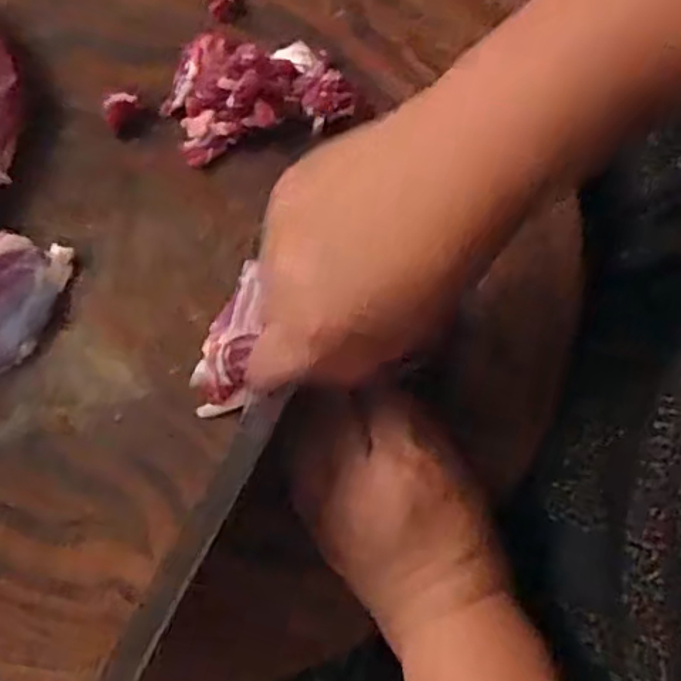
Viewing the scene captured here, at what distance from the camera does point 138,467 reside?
15.82 inches

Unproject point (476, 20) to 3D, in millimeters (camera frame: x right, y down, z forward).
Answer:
(76, -181, 452)

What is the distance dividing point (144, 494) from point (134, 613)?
5.7cm

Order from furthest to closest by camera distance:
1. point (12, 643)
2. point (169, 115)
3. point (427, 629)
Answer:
point (169, 115)
point (12, 643)
point (427, 629)

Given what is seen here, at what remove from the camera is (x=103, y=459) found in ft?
1.317

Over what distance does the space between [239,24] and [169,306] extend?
0.164 meters

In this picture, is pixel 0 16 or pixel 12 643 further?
pixel 0 16

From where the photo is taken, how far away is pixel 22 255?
15.42 inches

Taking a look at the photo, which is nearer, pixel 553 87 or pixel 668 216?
pixel 553 87

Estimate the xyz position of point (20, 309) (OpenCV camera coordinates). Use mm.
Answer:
(-161, -16, 391)

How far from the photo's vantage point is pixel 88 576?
0.391 meters

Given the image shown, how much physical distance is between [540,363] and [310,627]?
184 millimetres

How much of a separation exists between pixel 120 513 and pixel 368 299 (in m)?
0.193

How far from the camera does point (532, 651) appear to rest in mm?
336

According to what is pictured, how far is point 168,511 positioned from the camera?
1.308 feet

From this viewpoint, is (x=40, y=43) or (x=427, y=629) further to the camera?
(x=40, y=43)

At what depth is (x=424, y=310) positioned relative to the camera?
29.9 centimetres

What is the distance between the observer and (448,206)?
29.0cm

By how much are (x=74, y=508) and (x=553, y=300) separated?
0.896 ft

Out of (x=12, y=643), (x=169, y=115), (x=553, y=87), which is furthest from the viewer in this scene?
(x=169, y=115)

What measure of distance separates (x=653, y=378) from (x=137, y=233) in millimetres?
281

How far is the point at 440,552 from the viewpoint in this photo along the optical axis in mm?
352

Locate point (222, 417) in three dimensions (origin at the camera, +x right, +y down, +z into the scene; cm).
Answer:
(-6.1, 3.9, 40.6)
